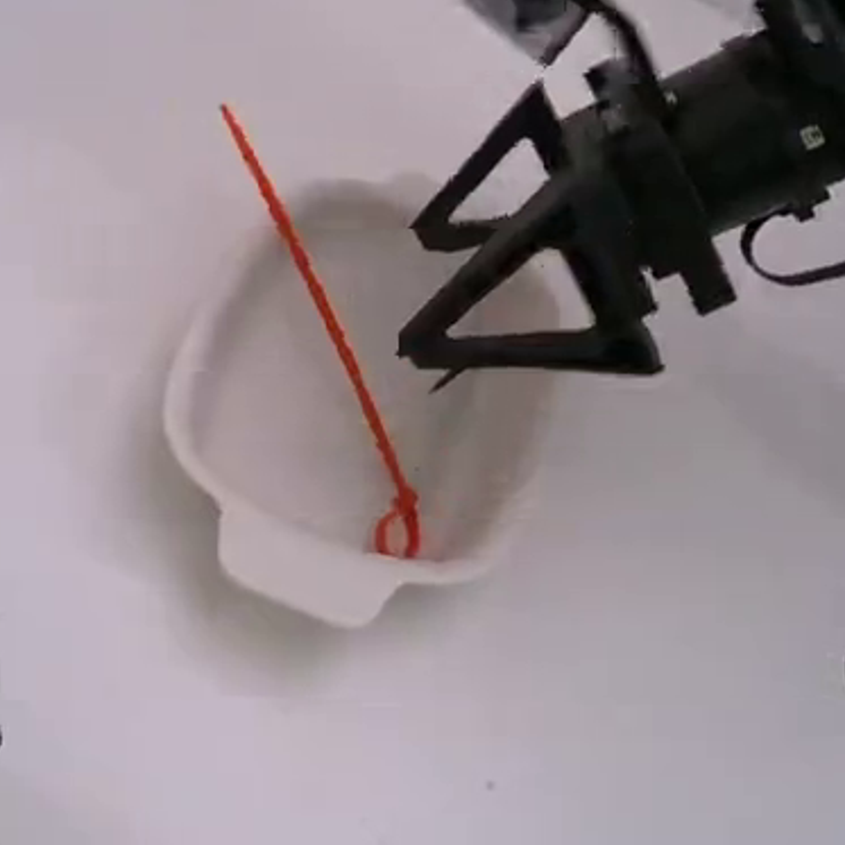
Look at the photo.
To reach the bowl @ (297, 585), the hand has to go left.
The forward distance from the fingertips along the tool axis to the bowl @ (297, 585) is 146 millimetres.
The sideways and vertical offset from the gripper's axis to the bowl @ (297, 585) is 39 millimetres to the left and 132 millimetres down.
